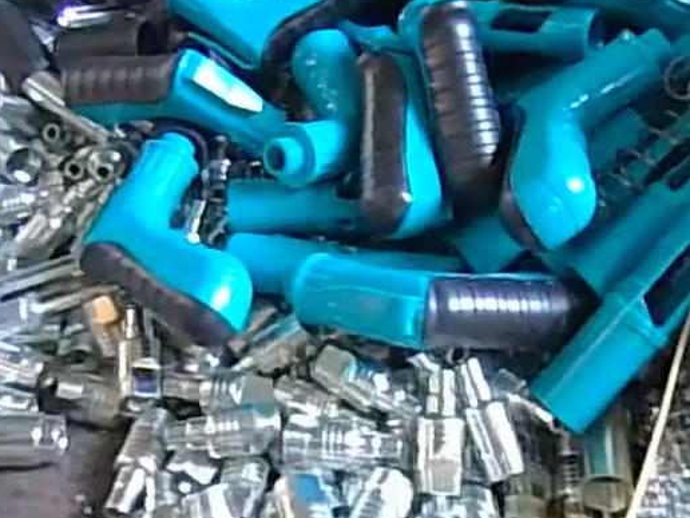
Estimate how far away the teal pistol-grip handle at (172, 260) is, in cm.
45.3
